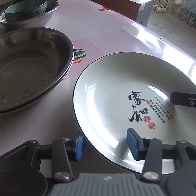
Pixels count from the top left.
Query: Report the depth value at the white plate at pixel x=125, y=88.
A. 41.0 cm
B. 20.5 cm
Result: B
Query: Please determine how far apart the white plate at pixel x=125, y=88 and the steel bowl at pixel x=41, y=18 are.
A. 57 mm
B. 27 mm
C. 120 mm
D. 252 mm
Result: D
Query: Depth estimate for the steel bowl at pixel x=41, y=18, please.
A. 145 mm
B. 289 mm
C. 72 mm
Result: B
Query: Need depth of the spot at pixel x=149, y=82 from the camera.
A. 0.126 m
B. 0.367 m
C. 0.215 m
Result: C
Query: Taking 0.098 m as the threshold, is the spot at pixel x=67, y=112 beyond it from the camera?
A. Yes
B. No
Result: A
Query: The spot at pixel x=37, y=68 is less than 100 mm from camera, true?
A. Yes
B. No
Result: B
